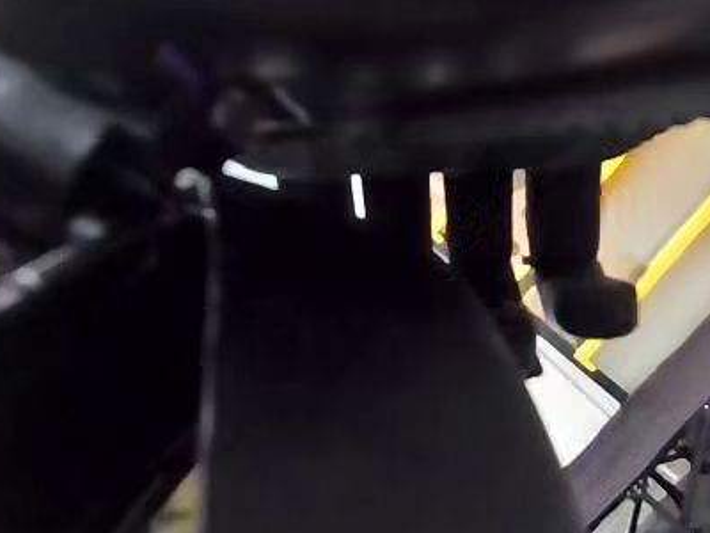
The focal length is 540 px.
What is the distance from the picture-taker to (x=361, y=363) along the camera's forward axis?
5.4cm

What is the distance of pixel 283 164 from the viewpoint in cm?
6.3

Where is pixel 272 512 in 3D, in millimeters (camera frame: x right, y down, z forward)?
(-6, 19, 41)

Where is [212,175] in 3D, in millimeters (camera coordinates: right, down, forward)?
(-17, -11, 66)

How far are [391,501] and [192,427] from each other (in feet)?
0.098

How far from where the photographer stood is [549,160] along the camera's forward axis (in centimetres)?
7.1

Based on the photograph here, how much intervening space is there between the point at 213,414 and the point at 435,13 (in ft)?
0.131

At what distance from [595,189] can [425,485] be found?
3.19 inches

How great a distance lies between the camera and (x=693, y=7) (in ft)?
0.153

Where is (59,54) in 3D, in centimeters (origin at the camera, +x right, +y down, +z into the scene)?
(-2.7, -1.9, 5.1)

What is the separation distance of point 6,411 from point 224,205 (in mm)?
30

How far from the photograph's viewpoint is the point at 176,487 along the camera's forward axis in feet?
0.220

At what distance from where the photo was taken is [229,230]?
6.2 centimetres

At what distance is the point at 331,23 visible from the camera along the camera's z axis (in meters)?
0.048

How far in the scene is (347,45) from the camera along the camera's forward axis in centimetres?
5.0

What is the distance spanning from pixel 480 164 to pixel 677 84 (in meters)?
0.023

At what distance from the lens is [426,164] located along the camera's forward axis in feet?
0.218
